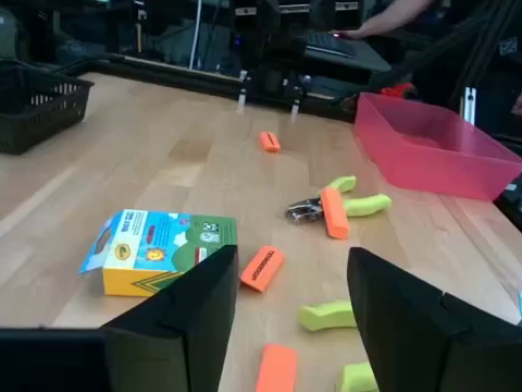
horizontal and vertical fingertip correction for the orange eraser seen at (x=263, y=266):
1 cm to the left, 10 cm down
forward gap from the gripper tips along the gripper's axis to the orange eraser seen at (x=263, y=266):
17 cm
